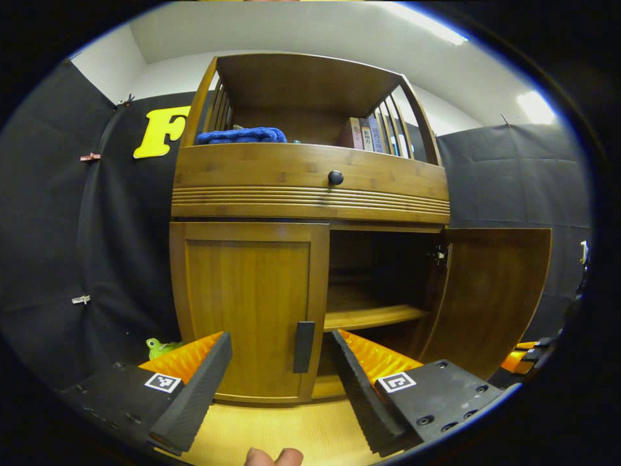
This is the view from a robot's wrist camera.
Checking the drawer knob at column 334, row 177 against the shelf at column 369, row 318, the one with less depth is the drawer knob.
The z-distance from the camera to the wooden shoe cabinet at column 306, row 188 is 13.3 inches.
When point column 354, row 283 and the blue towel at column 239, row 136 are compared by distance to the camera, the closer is the blue towel at column 239, row 136.
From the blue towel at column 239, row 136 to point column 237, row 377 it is 23.3 inches.
